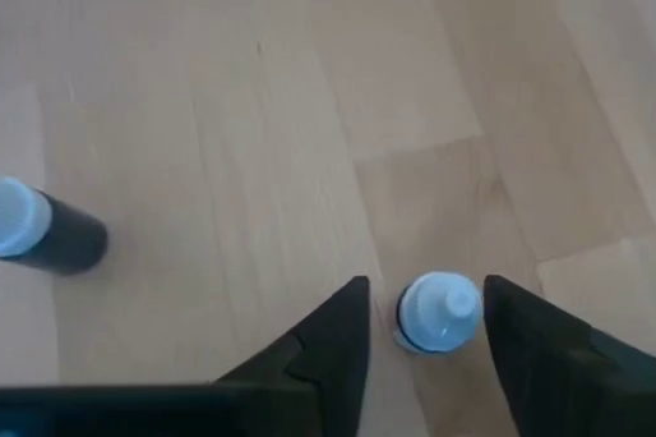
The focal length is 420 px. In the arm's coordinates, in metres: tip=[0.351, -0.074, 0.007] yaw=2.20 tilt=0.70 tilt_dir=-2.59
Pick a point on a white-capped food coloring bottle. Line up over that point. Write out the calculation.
White-capped food coloring bottle: at (437, 313)
Going straight down, the gripper lands at: (431, 298)
Offset right in the picture ≈ -0.003 m
Offset up in the picture ≈ -0.007 m
Picture right, in the arm's axes = (cos(yaw), sin(yaw)) = (cos(2.20), sin(2.20)) = (-0.589, 0.808)
Picture up, in the arm's axes = (-sin(yaw), cos(yaw)) = (-0.808, -0.589)
Move = offset right · picture right + offset up · picture up = -0.003 · (-0.589, 0.808) + (-0.007) · (-0.808, -0.589) = (0.007, 0.002) m
New position = tip + move = (0.351, -0.074) + (0.007, 0.002) = (0.358, -0.072) m
Length of the move = √(0.007² + 0.002²) = 0.007 m
Already lined up (within 0.02 m)? 0.007 < 0.02, so yes
